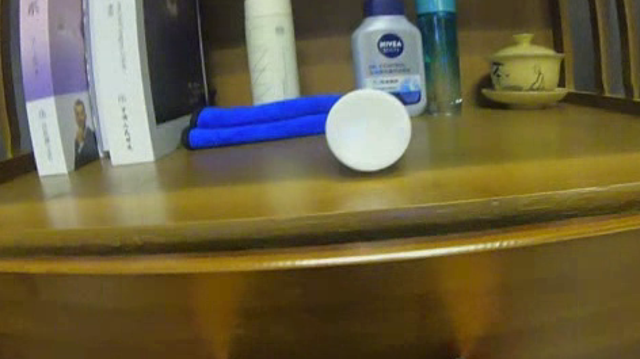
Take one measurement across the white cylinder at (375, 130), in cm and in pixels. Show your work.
Real span ≈ 3.7 cm
Edge pixels: (324, 130), (411, 130)
Span in the image = 411 − 324 = 87 px
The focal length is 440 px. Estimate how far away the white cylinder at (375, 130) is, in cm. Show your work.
Depth = focal length × real span / span in the image = 440 × 3.7 / 87 = 18.7 cm
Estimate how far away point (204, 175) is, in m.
0.22
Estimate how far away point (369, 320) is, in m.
0.13
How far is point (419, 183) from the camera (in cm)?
16.8
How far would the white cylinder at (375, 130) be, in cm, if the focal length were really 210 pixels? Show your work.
Depth = focal length × real span / span in the image = 210 × 3.7 / 87 = 8.9 cm
